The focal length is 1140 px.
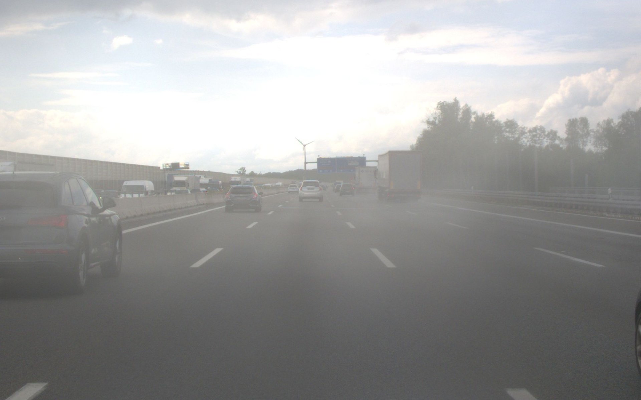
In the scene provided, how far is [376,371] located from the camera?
914 cm

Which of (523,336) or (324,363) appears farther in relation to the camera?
(523,336)

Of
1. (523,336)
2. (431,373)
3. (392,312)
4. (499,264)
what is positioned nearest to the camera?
(431,373)

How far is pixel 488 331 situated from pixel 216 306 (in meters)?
3.71

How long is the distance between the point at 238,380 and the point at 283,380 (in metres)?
0.35

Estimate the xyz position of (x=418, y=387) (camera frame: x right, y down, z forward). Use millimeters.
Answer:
(741, 1418, 8497)

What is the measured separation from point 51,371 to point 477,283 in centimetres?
933

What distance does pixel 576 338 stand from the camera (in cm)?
1123

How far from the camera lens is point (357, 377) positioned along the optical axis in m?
8.84

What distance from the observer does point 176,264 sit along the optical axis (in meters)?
20.7

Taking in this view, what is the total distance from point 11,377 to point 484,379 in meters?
3.64

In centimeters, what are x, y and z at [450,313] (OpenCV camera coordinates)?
(154, 135, 1326)

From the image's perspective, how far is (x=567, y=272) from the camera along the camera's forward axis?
19.1m

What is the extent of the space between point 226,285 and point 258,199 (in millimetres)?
40917

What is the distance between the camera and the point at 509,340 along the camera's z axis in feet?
36.1

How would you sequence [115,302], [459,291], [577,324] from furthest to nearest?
[459,291]
[115,302]
[577,324]

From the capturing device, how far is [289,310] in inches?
528

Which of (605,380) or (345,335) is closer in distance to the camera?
(605,380)

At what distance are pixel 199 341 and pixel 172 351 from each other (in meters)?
0.63

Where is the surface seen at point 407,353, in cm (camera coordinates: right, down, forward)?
(79, 139, 1015)

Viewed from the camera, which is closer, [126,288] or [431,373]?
[431,373]

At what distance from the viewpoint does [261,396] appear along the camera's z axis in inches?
318

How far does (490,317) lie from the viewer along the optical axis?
12854 millimetres
